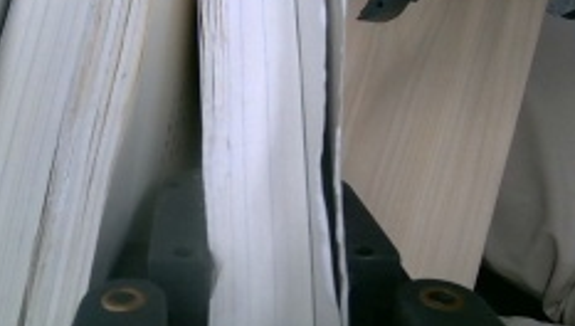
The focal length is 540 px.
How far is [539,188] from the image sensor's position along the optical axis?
0.407 m

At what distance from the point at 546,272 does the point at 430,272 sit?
0.182 metres

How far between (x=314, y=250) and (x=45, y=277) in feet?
0.144

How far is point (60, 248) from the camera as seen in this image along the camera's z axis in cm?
8.4

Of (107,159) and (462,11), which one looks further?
(462,11)

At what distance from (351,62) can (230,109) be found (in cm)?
23.3

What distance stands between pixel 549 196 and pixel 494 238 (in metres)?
0.048

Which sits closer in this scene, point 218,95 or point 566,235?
point 218,95

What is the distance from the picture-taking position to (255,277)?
0.083 m

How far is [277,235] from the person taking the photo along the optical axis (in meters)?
0.086

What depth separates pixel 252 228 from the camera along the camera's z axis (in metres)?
0.086

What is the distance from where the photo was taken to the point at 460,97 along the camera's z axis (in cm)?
31.7

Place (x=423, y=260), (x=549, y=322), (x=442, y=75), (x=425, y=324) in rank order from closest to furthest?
(x=425, y=324), (x=423, y=260), (x=442, y=75), (x=549, y=322)

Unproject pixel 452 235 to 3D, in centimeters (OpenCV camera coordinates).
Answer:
(8.4, 3.8, 29.3)

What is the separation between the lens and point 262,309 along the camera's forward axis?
82 millimetres

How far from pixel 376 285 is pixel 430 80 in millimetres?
255

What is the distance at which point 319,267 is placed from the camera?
0.273ft

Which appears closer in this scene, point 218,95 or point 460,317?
point 460,317

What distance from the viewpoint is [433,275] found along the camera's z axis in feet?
0.938

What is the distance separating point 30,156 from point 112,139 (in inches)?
0.57

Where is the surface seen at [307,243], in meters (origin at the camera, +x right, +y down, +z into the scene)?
(0.003, 0.013, 0.085)

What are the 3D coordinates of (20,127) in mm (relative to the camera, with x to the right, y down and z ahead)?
(-47, -6, 88)

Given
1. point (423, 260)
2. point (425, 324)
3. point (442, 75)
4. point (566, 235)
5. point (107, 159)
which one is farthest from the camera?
point (566, 235)
